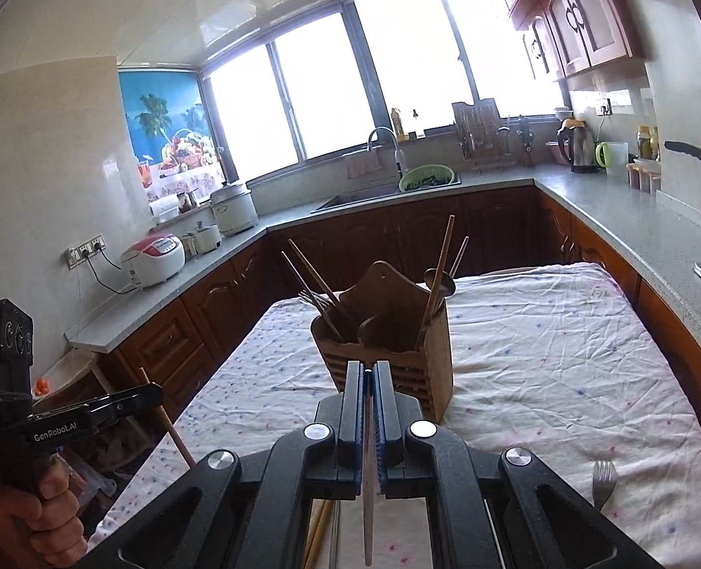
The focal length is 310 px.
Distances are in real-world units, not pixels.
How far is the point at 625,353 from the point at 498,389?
0.674 feet

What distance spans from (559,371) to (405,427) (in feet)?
1.22

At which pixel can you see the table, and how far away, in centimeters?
[585,347], 35.0 centimeters

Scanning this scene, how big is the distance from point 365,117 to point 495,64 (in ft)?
3.31

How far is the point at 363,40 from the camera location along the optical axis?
169.1 centimetres

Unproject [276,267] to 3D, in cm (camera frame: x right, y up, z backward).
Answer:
(-43.2, 10.2, -178.6)

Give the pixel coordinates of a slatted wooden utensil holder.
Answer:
(393, 347)

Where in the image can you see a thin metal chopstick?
[368,488]

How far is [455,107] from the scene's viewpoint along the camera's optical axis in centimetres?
151.9

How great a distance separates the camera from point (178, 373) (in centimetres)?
108.5

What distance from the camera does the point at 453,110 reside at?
1533 mm

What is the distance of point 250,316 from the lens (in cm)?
153.9

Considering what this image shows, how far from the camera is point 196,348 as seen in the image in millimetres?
1196

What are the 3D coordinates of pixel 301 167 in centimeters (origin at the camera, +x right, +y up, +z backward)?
(-36.4, 85.5, -214.1)

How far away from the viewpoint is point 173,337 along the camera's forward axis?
3.578 feet

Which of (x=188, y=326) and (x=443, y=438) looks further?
(x=188, y=326)

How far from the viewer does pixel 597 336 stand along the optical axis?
35.8cm

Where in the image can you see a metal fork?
[603, 481]

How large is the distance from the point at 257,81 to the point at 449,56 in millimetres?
1475

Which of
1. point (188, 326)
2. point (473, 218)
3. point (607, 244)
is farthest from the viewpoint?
point (473, 218)

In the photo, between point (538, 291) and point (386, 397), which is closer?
point (386, 397)
